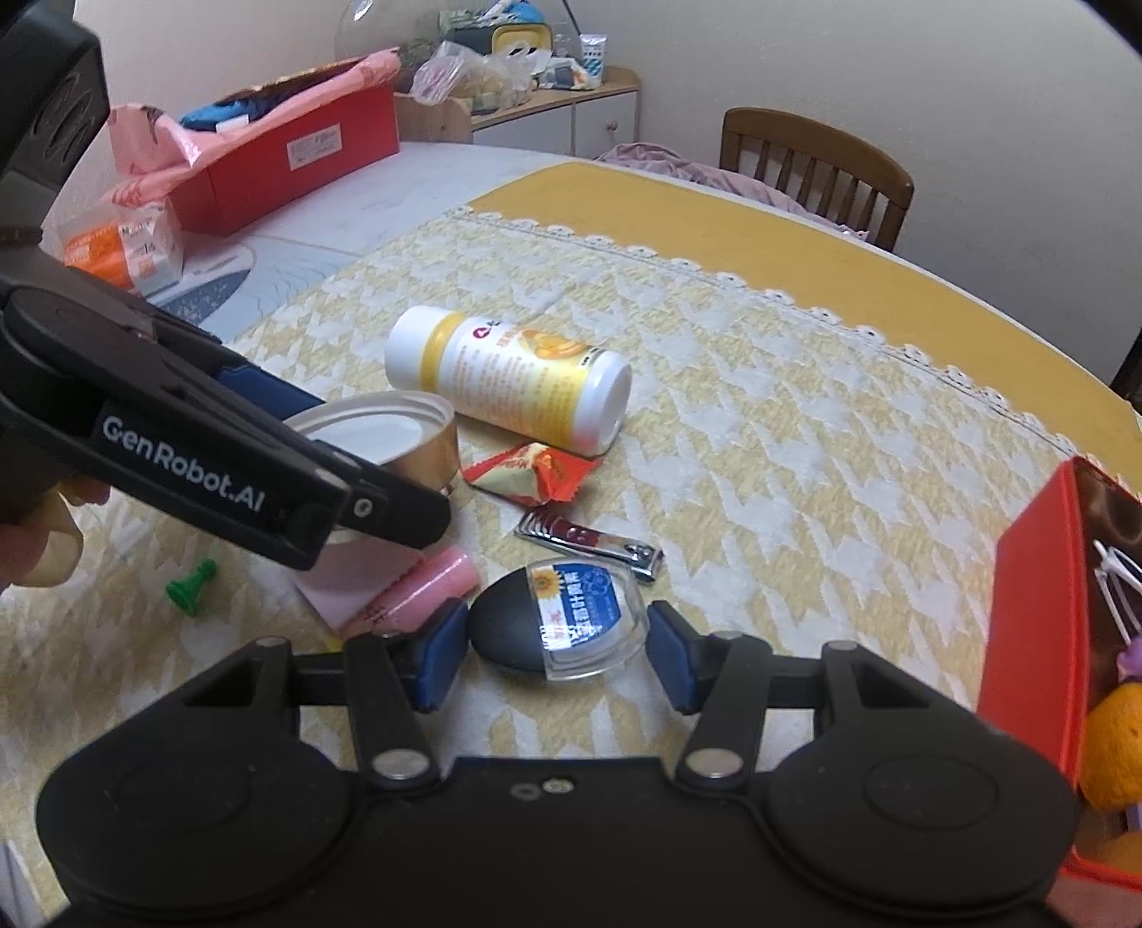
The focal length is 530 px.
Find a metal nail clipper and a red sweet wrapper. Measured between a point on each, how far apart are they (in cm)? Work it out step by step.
Metal nail clipper: at (593, 545), depth ≈ 19.8 cm
Red sweet wrapper: at (531, 472), depth ≈ 20.0 cm
Gap across the image ≈ 3.6 cm
Depth gap = 20.0 - 19.8 = 0.2 cm
Straight-line distance = sqrt(gap across the image^2 + depth gap^2) = sqrt(3.6^2 + 0.2^2) = 3.6 cm
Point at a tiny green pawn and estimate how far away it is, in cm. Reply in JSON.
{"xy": [189, 585], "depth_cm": 17.5}
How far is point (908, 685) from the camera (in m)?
0.068
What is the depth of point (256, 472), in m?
0.082
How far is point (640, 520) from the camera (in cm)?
21.4
